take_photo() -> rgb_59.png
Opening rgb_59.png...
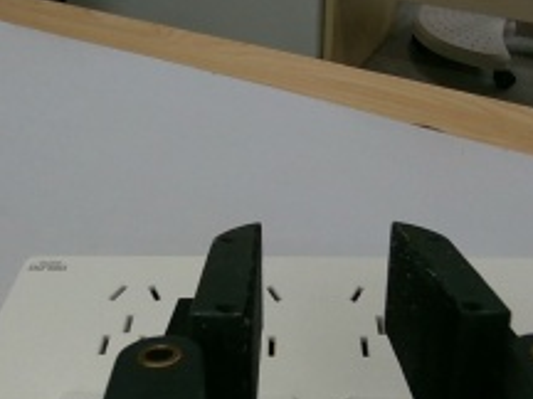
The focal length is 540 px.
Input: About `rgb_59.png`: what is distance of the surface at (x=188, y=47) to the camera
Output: Roughly 465 mm.
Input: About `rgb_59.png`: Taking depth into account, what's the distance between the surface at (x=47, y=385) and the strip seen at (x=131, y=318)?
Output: It comes to 34 mm.
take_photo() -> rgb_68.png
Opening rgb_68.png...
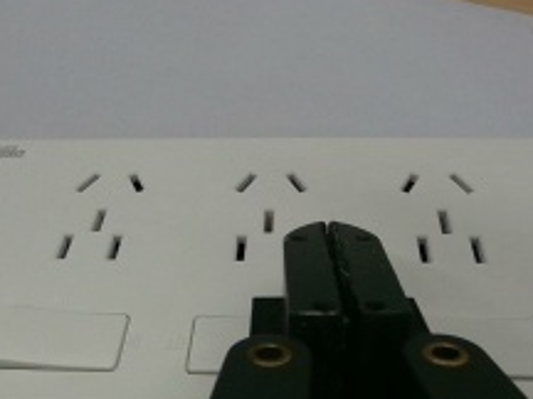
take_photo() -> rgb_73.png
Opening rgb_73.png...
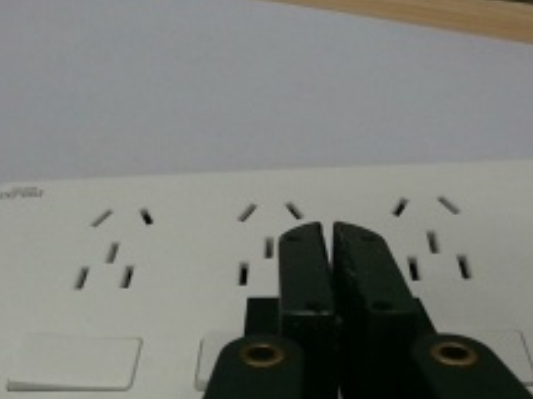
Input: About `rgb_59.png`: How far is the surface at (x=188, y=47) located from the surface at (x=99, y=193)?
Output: The distance is about 221 mm.
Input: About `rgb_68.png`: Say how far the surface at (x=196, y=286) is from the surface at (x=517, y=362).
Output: About 70 mm apart.
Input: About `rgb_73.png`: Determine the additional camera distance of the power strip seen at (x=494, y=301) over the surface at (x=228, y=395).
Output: 63 mm, approximately.
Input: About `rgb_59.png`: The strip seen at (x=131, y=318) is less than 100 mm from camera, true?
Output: No
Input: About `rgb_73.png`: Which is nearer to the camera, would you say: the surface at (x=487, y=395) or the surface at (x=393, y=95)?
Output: the surface at (x=487, y=395)
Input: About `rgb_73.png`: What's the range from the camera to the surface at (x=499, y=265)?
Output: Roughly 133 mm from the viewpoint.
